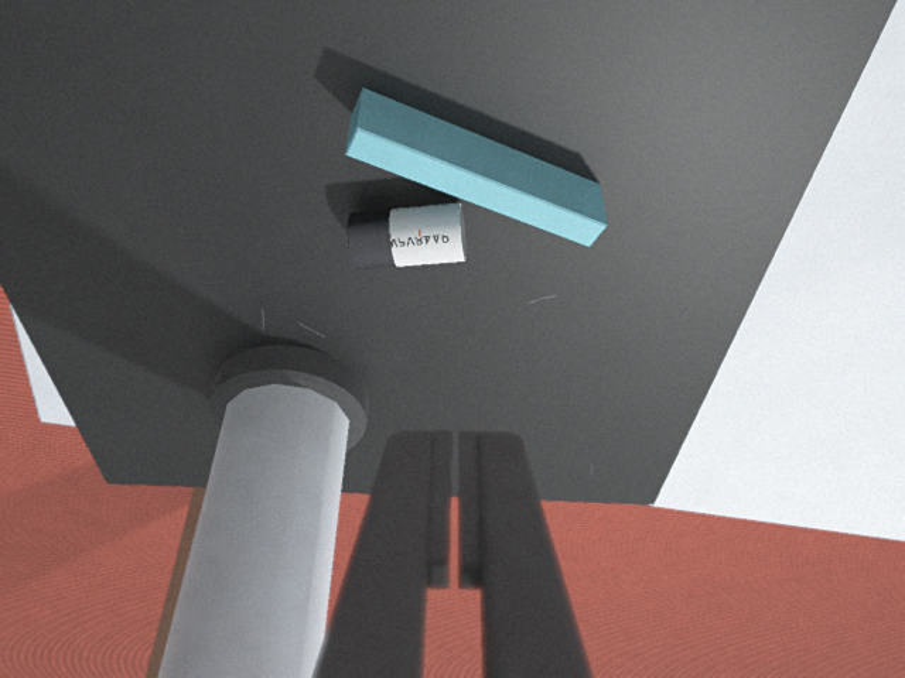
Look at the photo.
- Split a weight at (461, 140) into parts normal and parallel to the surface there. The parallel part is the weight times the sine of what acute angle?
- roughly 90 deg
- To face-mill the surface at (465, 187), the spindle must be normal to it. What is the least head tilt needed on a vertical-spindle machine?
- roughly 0 deg
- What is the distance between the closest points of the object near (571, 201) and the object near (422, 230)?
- roughly 17 mm
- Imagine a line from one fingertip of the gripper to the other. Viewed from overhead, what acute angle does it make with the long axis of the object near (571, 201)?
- roughly 25 deg
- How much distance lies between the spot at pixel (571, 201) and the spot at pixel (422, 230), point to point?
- roughly 65 mm
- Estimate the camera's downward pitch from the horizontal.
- roughly 41 deg
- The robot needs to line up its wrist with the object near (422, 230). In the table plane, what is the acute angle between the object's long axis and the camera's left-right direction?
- roughly 7 deg
